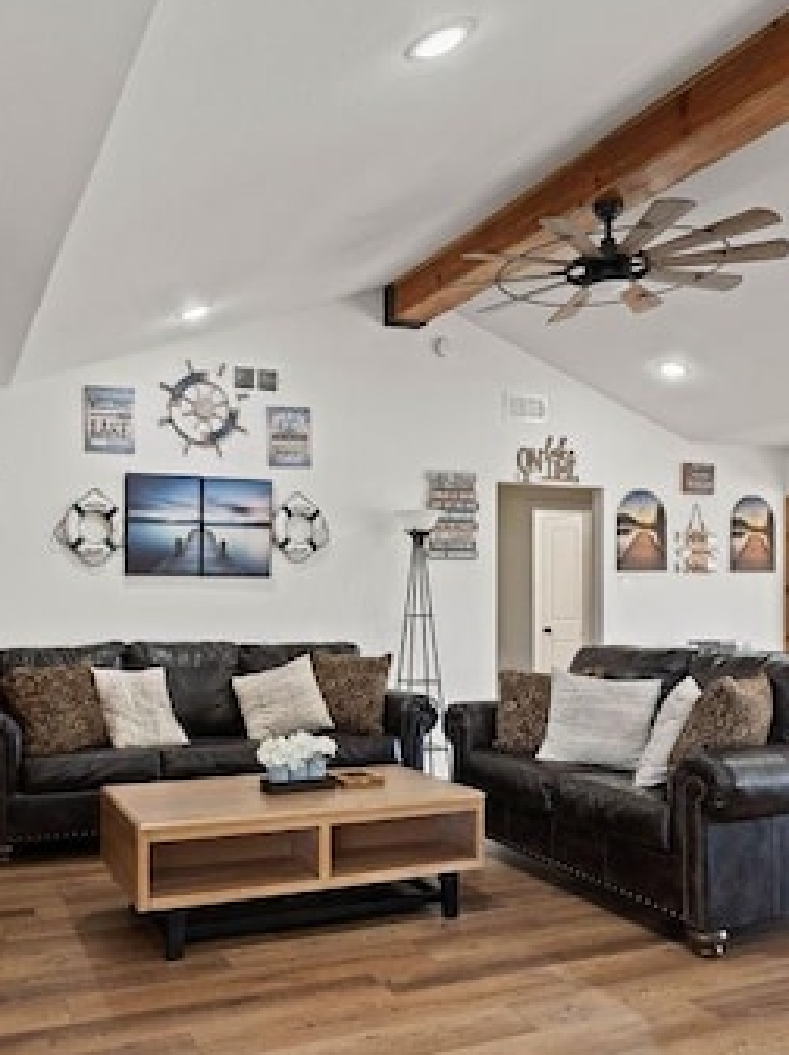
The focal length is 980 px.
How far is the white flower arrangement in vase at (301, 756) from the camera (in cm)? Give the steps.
Edges: (255, 758), (336, 751)
Physical size ≈ 30.2 cm
Size in pixels = sqrt((336 - 255)^2 + (758 - 751)^2) = 81 px
Distance from the camera = focal length * physical size / size in pixels = 980 * 30.2 / 81 = 365.4 cm
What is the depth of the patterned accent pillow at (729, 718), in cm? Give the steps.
Edges: (685, 721), (773, 721)
Physical size ≈ 30.8 cm
Size in pixels = 773 - 685 = 88 px
Distance from the camera = focal length * physical size / size in pixels = 980 * 30.8 / 88 = 343.0 cm
